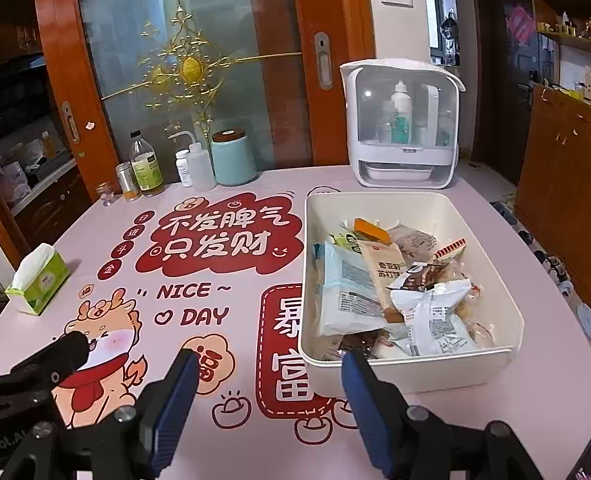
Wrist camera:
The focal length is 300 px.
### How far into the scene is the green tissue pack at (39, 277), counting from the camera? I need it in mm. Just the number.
430

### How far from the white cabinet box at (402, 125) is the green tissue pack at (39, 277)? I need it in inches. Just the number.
33.2

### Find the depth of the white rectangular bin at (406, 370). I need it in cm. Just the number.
24.3

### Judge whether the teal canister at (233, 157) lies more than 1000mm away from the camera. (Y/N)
N.

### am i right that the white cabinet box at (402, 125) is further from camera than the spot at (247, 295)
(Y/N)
Y.

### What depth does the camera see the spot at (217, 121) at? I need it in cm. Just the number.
79.9

